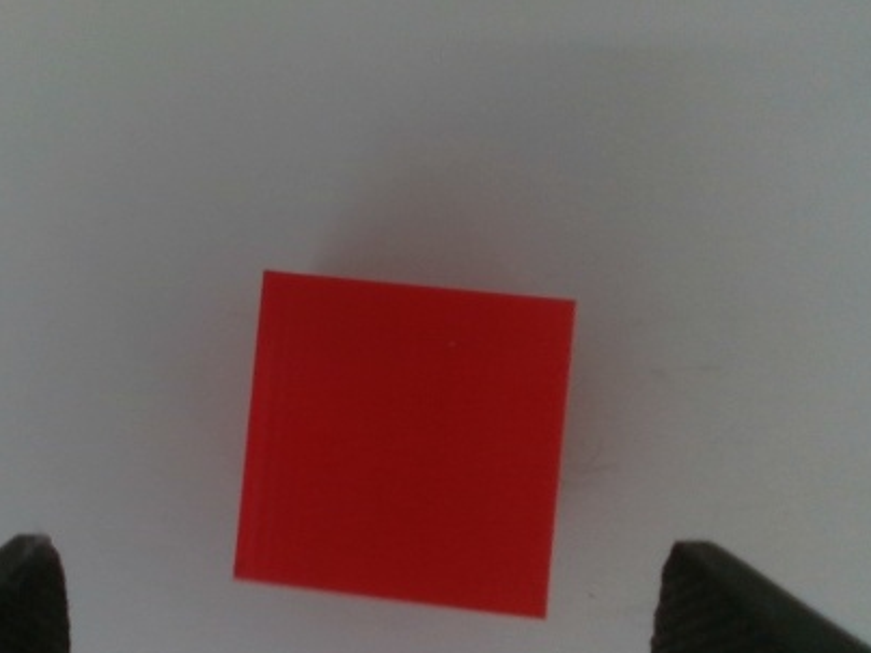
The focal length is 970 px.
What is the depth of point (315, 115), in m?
0.21
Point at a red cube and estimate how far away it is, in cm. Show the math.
Location: (404, 442)
Edges: (249, 429), (560, 460)
Size in the image = √((560 - 249)² + (460 - 429)²) = 313 px
Actual size ≈ 5.0 cm
Depth = focal length × actual size / size in the image = 970 × 5.0 / 313 = 15.5 cm
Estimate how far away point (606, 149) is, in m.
0.20
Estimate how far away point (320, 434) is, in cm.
15.7
